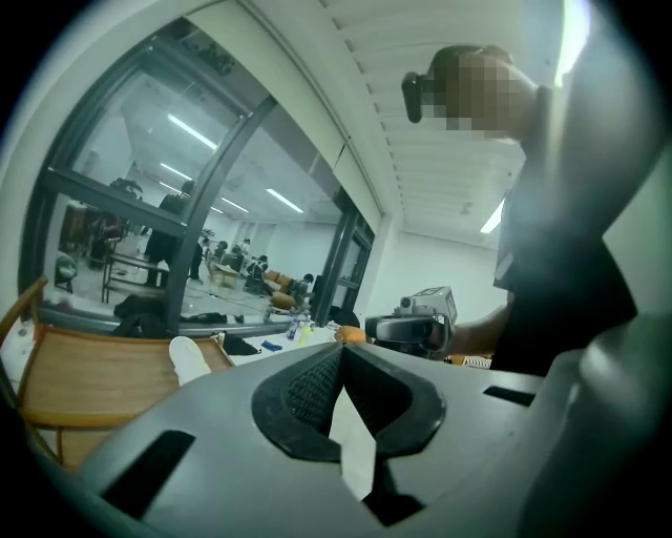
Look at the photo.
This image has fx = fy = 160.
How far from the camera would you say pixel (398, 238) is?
11.6 ft
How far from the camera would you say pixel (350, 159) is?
5.3 ft
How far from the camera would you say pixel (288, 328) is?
5.0 ft
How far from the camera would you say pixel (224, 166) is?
2.2 ft
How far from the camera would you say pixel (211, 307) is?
3.5 ft
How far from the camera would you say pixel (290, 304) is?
6.1 ft
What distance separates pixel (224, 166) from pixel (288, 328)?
4.8 ft
